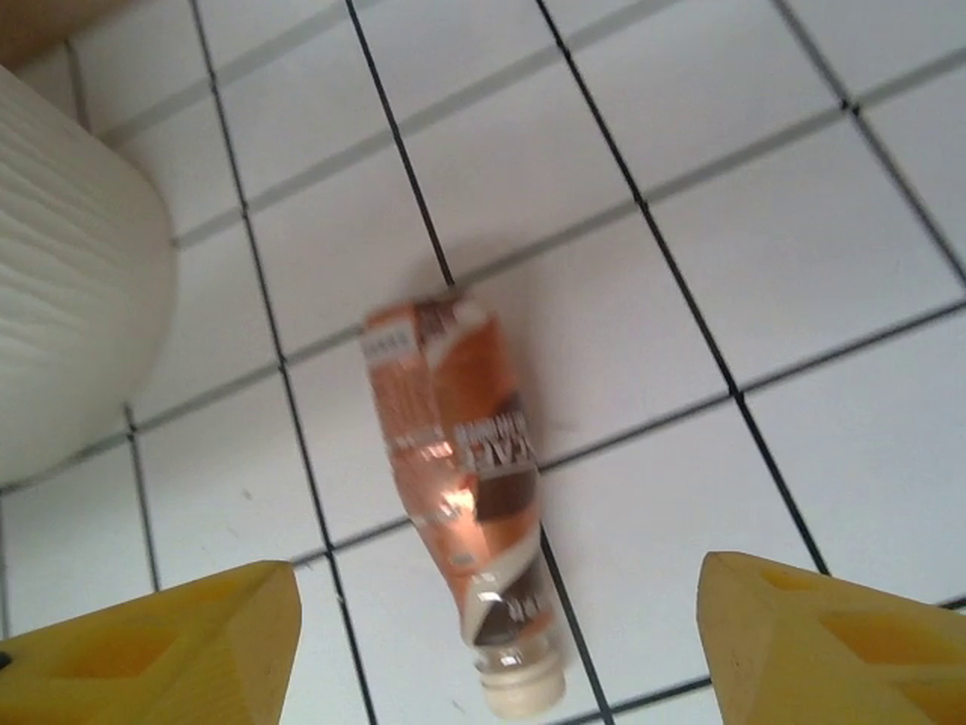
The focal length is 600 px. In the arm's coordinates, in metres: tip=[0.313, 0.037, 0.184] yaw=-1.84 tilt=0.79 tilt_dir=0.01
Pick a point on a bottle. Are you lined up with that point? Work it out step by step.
Bottle: pixel (441, 373)
Going straight down, the gripper lands at: (604, 560)
Error right in the picture ≈ -0.052 m
Error up in the picture ≈ 0.071 m
Picture right, in the arm's axes = (cos(yaw), sin(yaw)) = (cos(-1.84), sin(-1.84)) = (-0.266, -0.964)
Picture up, in the arm's axes = (-sin(yaw), cos(yaw)) = (0.964, -0.266)
Move = error right · picture right + error up · picture up = -0.052 · (-0.266, -0.964) + 0.071 · (0.964, -0.266) = (0.082, 0.031) m
New position = tip + move = (0.313, 0.037) + (0.082, 0.031) = (0.395, 0.068) m
Length of the move = √(0.082² + 0.031²) = 0.088 m
Lined up (within 0.02 m)? 0.088 ≥ 0.02, so no
